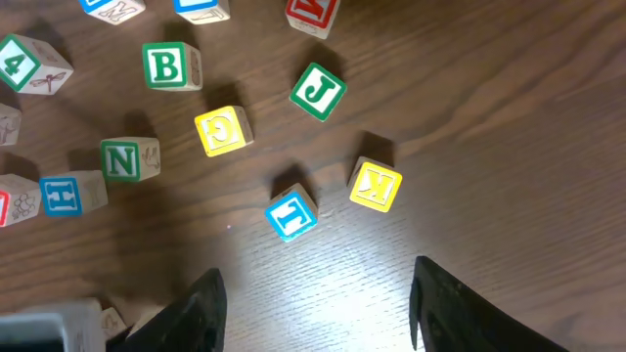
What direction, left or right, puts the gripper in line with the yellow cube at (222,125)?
left

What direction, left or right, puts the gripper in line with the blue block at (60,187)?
left

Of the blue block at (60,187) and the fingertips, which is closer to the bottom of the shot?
the fingertips

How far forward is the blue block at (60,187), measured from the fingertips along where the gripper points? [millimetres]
139mm

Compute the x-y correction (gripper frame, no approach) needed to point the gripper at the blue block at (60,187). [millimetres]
left 190mm, then down 36mm

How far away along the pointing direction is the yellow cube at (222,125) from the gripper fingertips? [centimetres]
14.6cm

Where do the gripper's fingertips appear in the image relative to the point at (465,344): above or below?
above

